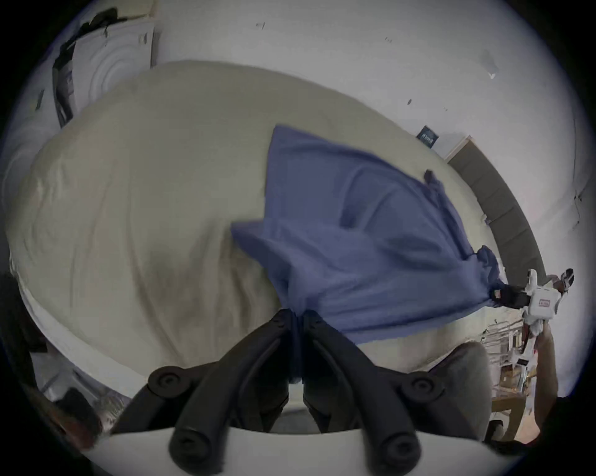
- Depth reading at the surface at <371, 181>? Measure in millimetres. Roughly is fine.
- Approximately 279 mm.
- So how far away from us is the surface at <184, 139> in this picture? Measure in millimetres. Roughly is fine.
- It's roughly 190 mm from the lens.
- Distance from camera: which is greater, the surface at <158, 187> or the surface at <318, 183>?
- Probably the surface at <318, 183>.
- Depth reading at the surface at <213, 172>? Measure in millimetres. Roughly is fine.
- Close to 184 mm.
- Depth to the surface at <337, 133>, please. Measure in millimetres. Roughly is fine.
- Its depth is about 341 mm.
- Compute the depth of the surface at <259, 197> in camera coordinates. Measure in millimetres. Roughly is fine.
- Approximately 190 mm.
